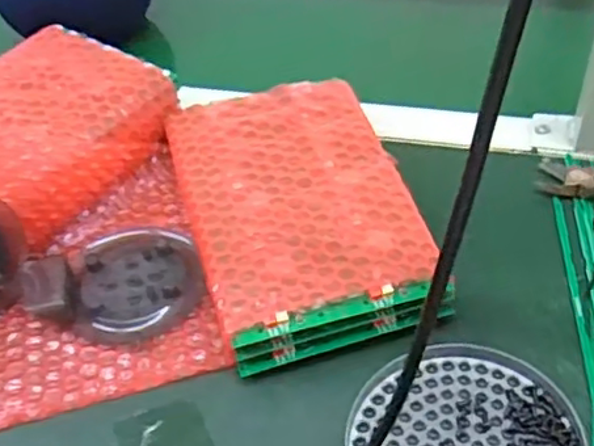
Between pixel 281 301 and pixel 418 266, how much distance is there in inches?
3.12

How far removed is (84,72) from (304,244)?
220 millimetres

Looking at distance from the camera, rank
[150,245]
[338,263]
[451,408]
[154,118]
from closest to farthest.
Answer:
[451,408] → [338,263] → [150,245] → [154,118]

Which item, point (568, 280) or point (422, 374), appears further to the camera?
point (568, 280)

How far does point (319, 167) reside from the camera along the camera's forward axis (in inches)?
18.41

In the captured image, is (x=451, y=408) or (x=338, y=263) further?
(x=338, y=263)

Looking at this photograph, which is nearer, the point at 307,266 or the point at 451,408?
the point at 451,408

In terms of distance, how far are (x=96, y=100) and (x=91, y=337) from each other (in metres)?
0.170

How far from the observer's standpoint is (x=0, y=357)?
423mm

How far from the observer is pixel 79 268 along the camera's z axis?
466 mm

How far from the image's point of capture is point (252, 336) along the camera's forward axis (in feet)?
1.260

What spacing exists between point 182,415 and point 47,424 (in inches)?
2.86

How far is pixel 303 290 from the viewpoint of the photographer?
0.395 meters

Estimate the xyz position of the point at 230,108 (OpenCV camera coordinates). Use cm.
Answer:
(-4.6, -7.9, 51.7)

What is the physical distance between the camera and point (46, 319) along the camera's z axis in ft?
1.438

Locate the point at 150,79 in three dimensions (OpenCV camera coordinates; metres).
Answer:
(-0.102, -0.099, 0.523)

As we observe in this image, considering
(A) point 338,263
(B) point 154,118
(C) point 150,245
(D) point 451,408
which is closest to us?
(D) point 451,408

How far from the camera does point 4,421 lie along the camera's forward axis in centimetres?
39.4

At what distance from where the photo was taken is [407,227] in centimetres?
42.5

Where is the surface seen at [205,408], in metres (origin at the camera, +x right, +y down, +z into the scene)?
(-0.050, 0.101, 0.392)

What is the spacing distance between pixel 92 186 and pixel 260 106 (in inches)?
4.96

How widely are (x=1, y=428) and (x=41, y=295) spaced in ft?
0.310

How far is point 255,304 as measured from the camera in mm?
392
